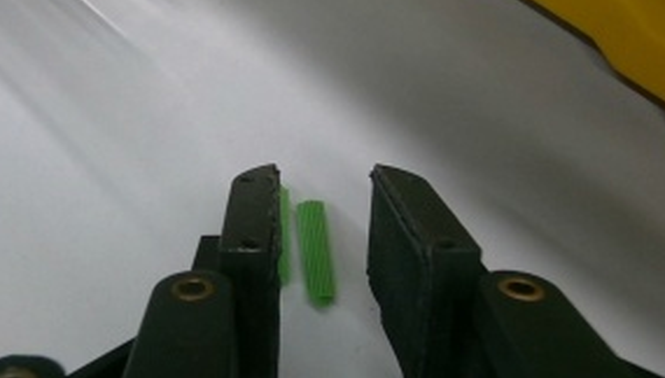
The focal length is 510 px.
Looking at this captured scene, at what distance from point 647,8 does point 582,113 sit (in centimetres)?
2.9

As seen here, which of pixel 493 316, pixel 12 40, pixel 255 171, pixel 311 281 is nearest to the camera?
pixel 493 316

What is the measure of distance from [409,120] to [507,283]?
0.072 meters

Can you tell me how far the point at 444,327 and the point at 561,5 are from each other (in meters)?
0.102

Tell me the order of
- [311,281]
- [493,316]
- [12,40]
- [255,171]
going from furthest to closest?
[12,40], [311,281], [255,171], [493,316]

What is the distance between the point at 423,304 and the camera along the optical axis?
76mm

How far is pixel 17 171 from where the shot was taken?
0.128 meters

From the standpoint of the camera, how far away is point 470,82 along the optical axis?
0.473ft

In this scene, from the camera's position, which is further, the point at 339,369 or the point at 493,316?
the point at 339,369

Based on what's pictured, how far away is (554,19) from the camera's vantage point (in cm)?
15.3

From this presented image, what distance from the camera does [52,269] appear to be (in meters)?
0.120

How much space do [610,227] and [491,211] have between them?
29mm

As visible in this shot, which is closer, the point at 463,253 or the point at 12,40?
the point at 463,253

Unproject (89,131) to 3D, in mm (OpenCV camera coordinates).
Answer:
(-67, -16, 134)

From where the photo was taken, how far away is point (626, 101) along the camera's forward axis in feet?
0.473

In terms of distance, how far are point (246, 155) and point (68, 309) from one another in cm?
5.8

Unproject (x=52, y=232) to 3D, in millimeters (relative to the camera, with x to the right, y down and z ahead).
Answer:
(-72, 11, 123)

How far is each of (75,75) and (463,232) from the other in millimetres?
118

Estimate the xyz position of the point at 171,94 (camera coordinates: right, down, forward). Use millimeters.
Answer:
(-45, -27, 139)

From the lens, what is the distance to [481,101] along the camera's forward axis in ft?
0.467

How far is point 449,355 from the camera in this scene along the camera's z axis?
0.079m

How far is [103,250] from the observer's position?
122 mm

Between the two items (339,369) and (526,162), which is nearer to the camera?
(339,369)
